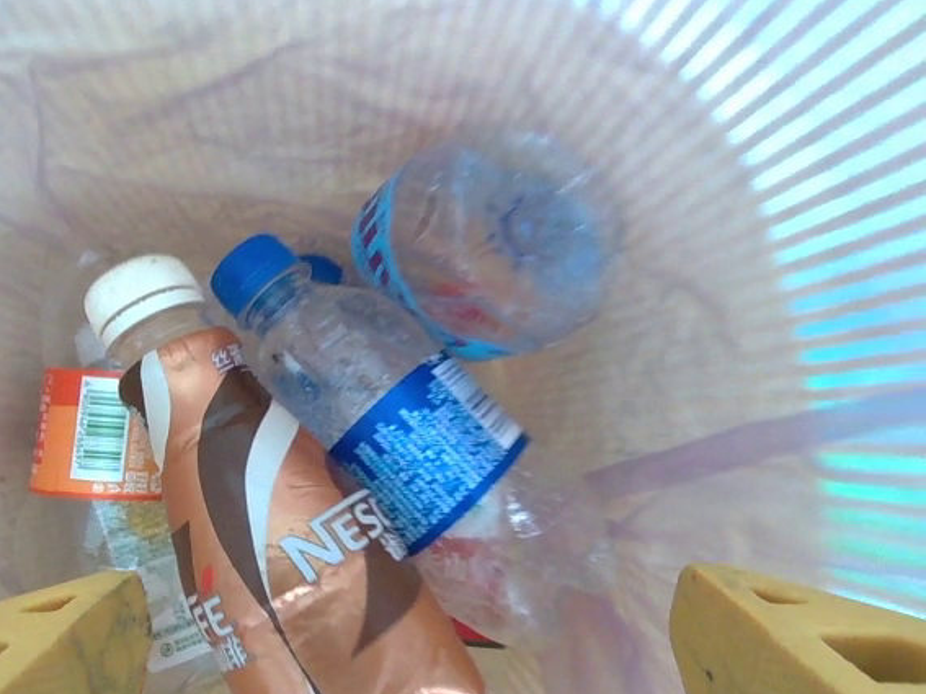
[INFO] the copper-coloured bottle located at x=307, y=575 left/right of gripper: Left
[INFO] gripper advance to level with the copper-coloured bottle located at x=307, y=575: 4.9cm
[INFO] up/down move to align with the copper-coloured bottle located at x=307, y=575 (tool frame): 4.2cm down
